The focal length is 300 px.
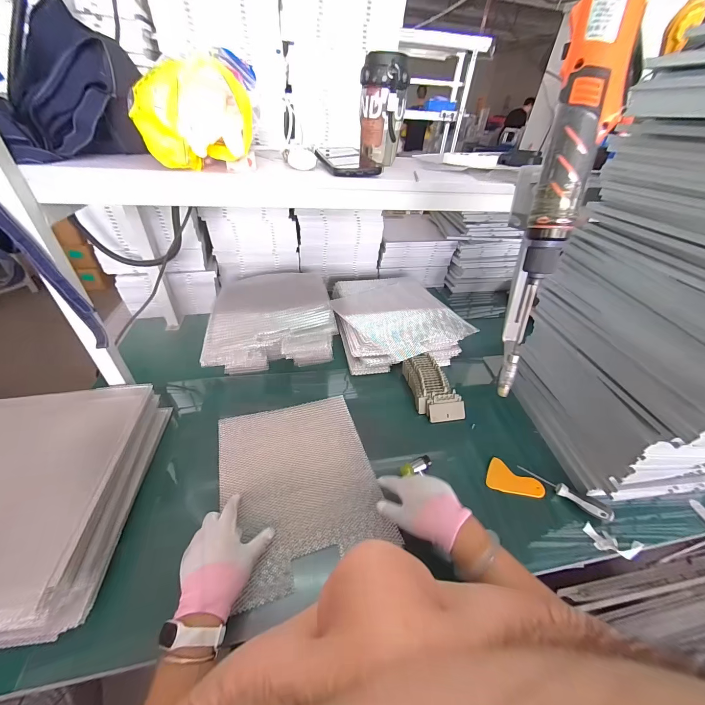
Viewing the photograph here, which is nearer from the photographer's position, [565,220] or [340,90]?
[565,220]

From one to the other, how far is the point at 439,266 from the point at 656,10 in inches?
39.70

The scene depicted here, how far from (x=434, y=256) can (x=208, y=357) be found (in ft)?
2.823

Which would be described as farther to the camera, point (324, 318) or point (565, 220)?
point (324, 318)

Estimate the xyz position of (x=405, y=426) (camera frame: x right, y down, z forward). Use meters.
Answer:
(0.185, 0.260, 1.043)

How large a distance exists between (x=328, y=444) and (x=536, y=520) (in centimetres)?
51.9

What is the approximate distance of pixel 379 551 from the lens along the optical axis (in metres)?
0.093

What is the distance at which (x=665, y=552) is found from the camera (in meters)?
0.590

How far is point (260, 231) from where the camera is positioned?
90.1 cm

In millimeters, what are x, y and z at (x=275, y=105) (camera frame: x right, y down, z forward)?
(-188, -606, 731)

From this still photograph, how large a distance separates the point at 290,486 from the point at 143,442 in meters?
0.284

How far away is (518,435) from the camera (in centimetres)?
74.7

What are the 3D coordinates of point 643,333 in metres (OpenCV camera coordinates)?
(0.418, -0.028, 0.428)

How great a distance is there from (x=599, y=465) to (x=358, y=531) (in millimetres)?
442

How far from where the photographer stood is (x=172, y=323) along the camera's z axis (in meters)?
0.896

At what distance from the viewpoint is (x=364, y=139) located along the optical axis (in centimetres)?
56.8

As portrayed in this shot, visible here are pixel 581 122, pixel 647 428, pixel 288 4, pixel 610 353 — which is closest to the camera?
pixel 581 122

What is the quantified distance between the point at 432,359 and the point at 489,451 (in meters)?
0.329

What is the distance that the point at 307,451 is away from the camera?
0.615 metres

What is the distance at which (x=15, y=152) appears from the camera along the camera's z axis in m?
0.383

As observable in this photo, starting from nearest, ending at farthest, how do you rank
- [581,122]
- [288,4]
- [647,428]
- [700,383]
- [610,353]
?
[581,122], [700,383], [647,428], [610,353], [288,4]

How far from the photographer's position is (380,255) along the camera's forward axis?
1.068 metres
